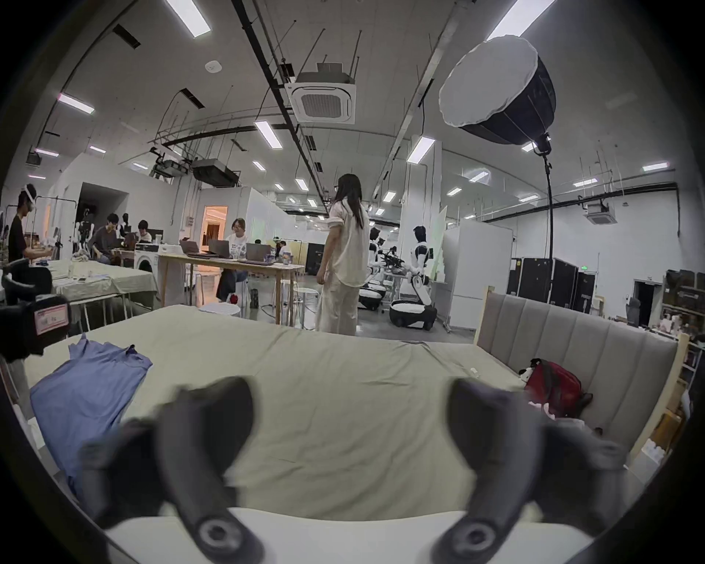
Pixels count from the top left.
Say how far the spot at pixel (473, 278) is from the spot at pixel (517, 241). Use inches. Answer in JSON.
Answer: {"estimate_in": 215.4}
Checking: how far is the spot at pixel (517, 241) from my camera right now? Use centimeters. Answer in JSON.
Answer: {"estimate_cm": 608.8}
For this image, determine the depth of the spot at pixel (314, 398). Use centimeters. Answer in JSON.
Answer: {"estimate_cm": 55.2}
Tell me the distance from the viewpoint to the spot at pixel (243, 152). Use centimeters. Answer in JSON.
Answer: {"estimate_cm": 619.3}
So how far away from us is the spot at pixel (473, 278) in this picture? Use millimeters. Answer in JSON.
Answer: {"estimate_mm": 2930}
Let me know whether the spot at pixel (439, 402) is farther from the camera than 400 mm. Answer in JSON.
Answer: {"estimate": true}
